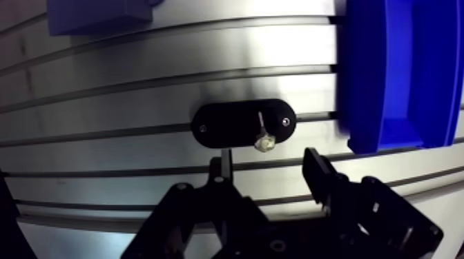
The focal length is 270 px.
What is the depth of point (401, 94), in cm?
24.8
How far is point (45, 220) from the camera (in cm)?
32.4
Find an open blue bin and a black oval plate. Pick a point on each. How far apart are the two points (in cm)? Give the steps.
Open blue bin: pixel (393, 75), depth ≈ 24.1 cm
Black oval plate: pixel (228, 125), depth ≈ 25.7 cm
Offset in the image plane ≈ 19.1 cm
Depth offset = 25.7 - 24.1 = 1.6 cm
Straight-line distance = √(offset in the image plane² + depth offset²) = √(19.1² + 1.6²) = 19.2 cm
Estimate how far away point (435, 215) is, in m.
0.295
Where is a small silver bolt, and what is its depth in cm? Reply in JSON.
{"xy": [262, 134], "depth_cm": 22.0}
